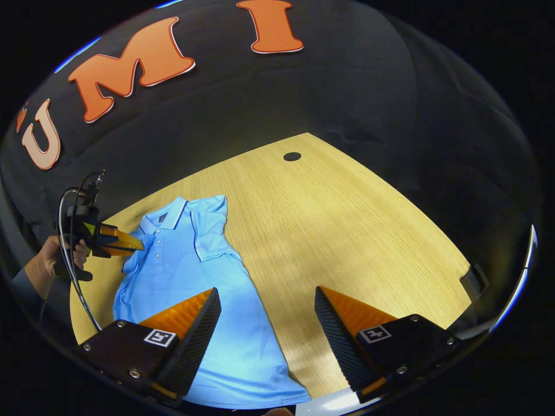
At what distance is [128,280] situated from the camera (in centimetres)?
28.3

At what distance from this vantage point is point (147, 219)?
435 millimetres

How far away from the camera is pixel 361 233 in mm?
305

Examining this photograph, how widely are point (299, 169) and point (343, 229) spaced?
231mm

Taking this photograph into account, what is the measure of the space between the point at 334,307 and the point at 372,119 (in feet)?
2.440

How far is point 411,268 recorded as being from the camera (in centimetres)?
22.9

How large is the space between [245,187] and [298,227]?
19.9 centimetres

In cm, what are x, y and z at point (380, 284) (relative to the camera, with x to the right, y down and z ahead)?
(16.0, 13.0, 23.0)

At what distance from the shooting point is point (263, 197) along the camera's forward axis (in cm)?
42.5

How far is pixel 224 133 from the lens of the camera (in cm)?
49.6

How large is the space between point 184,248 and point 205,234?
0.200 ft

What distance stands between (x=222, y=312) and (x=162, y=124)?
0.520 metres

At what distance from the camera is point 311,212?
365mm

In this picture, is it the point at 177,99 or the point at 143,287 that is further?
the point at 177,99

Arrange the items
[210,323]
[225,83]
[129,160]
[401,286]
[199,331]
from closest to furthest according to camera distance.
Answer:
1. [199,331]
2. [210,323]
3. [401,286]
4. [225,83]
5. [129,160]

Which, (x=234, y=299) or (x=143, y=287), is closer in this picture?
(x=234, y=299)

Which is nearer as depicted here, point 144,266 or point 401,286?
point 401,286

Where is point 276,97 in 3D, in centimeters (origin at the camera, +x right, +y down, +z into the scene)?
(0.5, -36.3, 45.0)

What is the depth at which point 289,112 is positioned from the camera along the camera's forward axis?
51.0 cm

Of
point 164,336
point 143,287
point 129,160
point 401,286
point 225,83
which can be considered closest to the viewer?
point 164,336

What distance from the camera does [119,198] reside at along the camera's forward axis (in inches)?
19.60

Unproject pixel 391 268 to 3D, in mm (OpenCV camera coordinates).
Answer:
(187, 108, 243)

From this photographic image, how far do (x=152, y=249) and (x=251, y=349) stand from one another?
334mm
